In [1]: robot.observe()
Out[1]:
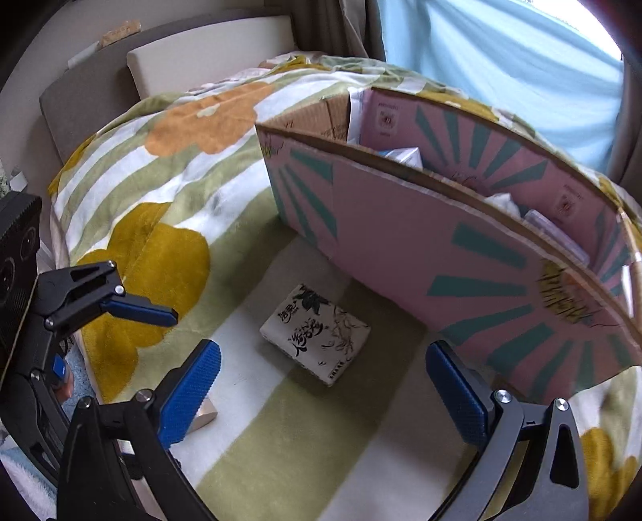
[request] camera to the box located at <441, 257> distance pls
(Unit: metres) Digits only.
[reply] 0.117
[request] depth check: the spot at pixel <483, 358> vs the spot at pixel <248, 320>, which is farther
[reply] spot at pixel <248, 320>
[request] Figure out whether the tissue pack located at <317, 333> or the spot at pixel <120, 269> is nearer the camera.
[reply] tissue pack located at <317, 333>
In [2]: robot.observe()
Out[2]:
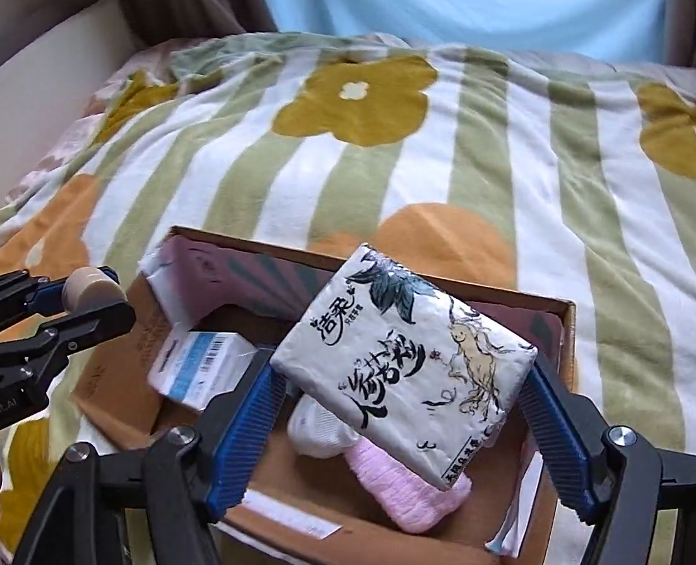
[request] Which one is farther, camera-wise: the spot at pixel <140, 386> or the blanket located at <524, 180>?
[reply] blanket located at <524, 180>
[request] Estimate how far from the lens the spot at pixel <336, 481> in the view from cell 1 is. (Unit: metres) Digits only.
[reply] 0.110
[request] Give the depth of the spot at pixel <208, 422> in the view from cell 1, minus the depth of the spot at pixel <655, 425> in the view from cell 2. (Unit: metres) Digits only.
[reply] -0.069
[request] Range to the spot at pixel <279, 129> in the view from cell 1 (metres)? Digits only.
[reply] 0.143
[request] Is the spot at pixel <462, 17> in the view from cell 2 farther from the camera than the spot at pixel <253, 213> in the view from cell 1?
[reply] yes
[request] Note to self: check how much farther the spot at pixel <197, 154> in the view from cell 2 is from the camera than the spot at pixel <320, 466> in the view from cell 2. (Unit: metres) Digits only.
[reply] 0.223
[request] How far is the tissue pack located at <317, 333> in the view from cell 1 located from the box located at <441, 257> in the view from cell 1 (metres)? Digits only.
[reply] 0.089
